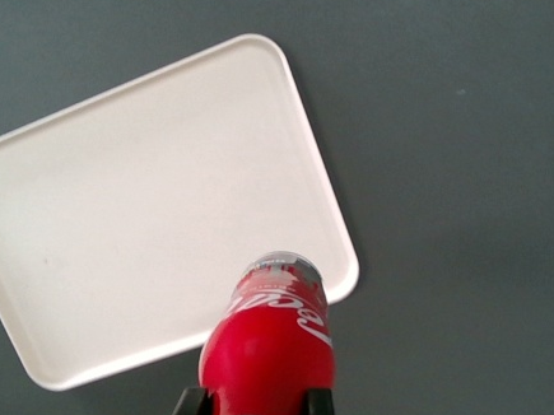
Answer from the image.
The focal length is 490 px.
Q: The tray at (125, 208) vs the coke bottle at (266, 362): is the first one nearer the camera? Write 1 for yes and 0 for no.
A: 0
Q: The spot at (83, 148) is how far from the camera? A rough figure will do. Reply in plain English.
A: Roughly 501 mm from the viewpoint.
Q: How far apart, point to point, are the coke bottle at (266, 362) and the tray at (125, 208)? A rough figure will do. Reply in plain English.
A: Around 391 mm.
